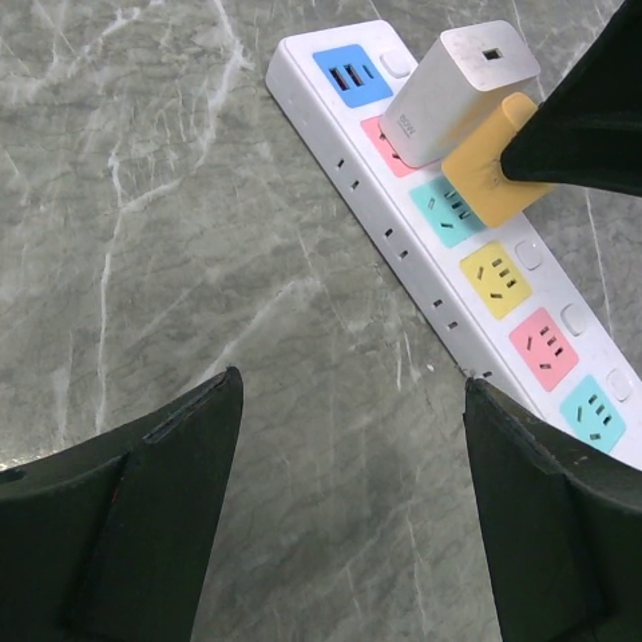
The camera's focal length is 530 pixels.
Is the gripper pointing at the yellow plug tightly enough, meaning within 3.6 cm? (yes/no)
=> no
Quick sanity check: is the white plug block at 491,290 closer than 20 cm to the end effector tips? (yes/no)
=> yes
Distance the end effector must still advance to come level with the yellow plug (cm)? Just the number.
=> 11.4
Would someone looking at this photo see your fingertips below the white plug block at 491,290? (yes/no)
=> yes
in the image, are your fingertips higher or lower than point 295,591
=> higher
